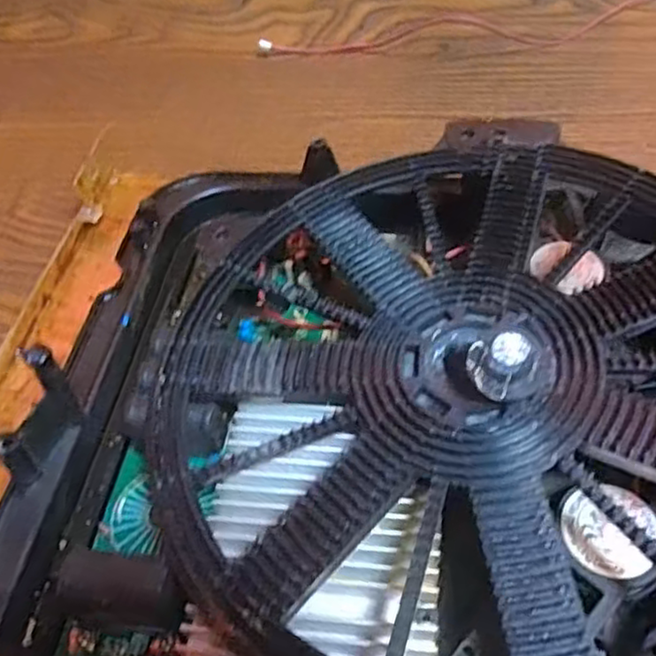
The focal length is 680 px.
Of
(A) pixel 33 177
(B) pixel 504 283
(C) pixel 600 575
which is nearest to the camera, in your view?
(C) pixel 600 575

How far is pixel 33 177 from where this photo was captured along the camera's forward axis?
17.12 inches

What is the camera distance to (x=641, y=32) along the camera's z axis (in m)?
0.446

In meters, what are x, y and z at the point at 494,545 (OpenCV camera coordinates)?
(0.051, 0.066, 0.203)

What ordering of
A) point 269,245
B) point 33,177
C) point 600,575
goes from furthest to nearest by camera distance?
point 33,177, point 269,245, point 600,575

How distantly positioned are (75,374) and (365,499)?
146 millimetres

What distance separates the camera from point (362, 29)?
47.8 cm

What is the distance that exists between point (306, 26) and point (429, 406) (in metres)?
0.351

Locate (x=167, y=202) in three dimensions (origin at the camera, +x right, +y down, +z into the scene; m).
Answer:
(-0.085, -0.067, 0.366)

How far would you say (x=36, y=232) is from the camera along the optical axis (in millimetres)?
425

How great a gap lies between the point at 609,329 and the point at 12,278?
0.338 metres

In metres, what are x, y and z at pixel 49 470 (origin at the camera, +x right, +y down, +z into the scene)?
(-0.107, 0.055, 0.271)

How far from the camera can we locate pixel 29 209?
0.429 m

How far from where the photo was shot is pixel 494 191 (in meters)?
0.288

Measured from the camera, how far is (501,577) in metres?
0.198

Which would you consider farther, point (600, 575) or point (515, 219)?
point (515, 219)

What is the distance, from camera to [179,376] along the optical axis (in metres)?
0.263

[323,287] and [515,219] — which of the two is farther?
[323,287]

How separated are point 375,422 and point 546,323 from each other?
7.3 cm

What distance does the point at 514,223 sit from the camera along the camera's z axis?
277 mm

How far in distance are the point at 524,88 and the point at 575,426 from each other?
0.286m

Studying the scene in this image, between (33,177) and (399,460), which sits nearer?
(399,460)
